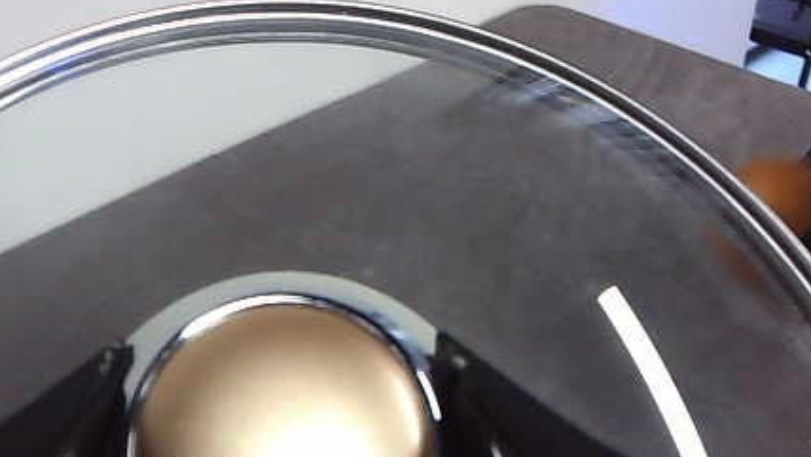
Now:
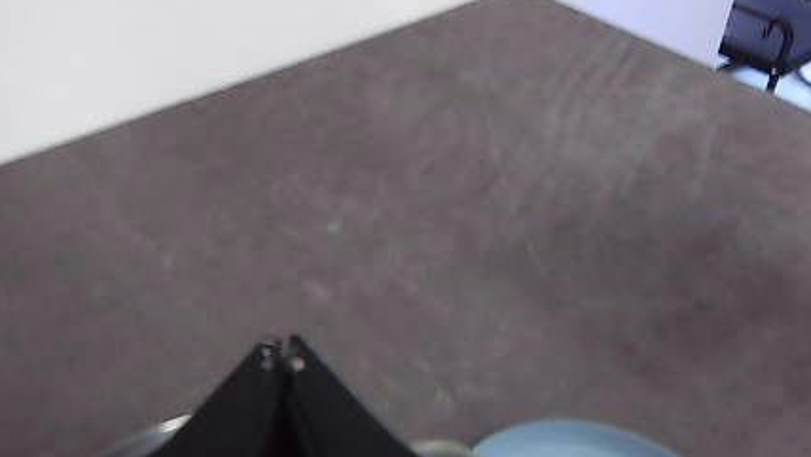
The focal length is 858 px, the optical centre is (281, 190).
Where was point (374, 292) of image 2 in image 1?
hidden
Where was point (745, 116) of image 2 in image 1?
[779, 118]
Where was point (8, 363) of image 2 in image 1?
hidden
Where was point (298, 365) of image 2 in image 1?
on the gripper
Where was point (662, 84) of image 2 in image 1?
[692, 90]
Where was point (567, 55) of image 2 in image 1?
[590, 72]
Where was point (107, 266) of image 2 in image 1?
hidden
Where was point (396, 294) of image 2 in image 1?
hidden
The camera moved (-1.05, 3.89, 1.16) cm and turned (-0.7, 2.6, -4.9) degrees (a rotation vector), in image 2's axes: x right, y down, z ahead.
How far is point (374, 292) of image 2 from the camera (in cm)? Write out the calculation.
Match in image 1: hidden, so can't triangulate
Estimated depth ≈ 72.5 cm
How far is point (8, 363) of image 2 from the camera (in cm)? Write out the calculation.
Match in image 1: hidden, so can't triangulate
Estimated depth ≈ 66.5 cm
